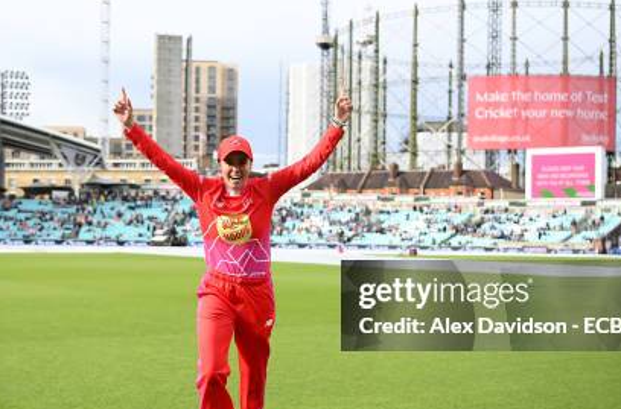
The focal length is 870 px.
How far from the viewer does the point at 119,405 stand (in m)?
9.35

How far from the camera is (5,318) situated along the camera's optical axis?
1805 cm

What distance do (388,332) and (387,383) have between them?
1.43 metres

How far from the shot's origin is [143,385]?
10622 millimetres

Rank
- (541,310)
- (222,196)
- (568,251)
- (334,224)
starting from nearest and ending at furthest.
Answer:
(222,196) < (541,310) < (568,251) < (334,224)

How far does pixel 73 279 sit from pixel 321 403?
22964 mm

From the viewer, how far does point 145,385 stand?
419 inches

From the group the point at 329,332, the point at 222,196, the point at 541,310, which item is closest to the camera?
the point at 222,196

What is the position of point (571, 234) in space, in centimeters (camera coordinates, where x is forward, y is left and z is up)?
(6514, -1912, -224)

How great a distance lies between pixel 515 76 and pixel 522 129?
4.54 meters

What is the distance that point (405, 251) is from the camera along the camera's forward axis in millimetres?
60297

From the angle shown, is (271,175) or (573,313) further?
(573,313)

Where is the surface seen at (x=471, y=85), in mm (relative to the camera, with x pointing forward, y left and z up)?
(74399, -13521, 10025)

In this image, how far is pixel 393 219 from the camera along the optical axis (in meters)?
76.5

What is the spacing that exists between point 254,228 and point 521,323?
467 centimetres

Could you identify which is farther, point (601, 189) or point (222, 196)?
point (601, 189)

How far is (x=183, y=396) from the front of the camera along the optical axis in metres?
10.0

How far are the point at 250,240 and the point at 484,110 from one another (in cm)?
6984

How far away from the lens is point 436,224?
242 ft

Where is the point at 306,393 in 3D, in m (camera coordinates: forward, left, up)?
(10.36, 0.05, -2.25)

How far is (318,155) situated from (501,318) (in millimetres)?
4167

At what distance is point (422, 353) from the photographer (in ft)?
45.0

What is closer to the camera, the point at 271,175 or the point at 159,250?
the point at 271,175
